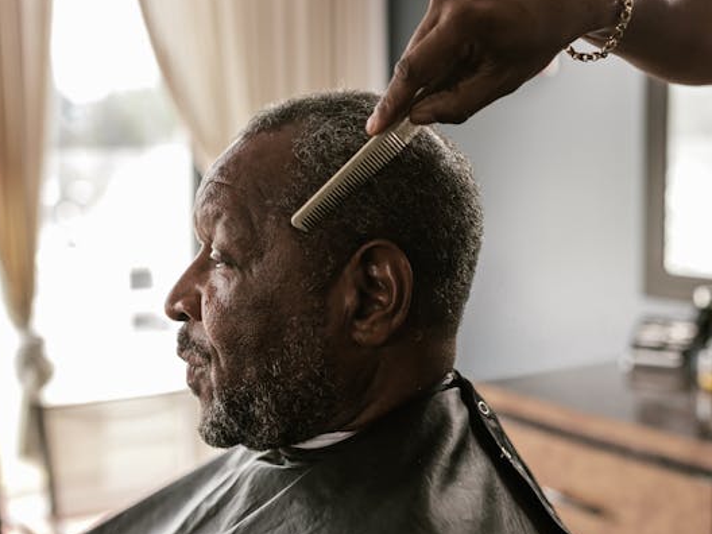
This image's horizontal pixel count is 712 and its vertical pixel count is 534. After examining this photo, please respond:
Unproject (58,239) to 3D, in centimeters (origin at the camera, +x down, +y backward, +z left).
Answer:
(-10, -324, 103)

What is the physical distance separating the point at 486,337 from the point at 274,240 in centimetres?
240

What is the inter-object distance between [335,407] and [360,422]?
37 millimetres

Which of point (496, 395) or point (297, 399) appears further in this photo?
point (496, 395)

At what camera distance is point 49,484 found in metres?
2.46

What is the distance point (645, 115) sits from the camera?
2.68m

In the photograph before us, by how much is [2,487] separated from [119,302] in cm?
73

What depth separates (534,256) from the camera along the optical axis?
3.11m

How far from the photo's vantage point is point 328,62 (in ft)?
12.0

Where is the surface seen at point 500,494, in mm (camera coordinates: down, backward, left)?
(258, -1050, -165)

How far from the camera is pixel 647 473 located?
178 centimetres

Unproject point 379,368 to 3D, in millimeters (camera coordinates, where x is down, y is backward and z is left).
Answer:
(124, -1126, -29)

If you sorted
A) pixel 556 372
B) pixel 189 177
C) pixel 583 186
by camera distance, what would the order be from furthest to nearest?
pixel 189 177 → pixel 583 186 → pixel 556 372

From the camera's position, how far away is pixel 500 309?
3.30m

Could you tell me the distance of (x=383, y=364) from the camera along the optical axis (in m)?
1.13

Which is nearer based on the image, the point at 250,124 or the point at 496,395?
the point at 250,124

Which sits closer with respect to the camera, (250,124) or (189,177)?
(250,124)

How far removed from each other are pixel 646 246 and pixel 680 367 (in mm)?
460

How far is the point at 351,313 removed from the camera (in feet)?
3.57

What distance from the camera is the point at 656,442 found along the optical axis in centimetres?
180

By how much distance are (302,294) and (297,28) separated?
265 cm

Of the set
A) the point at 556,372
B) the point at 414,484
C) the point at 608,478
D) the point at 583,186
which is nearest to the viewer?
the point at 414,484

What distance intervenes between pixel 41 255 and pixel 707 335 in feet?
7.14
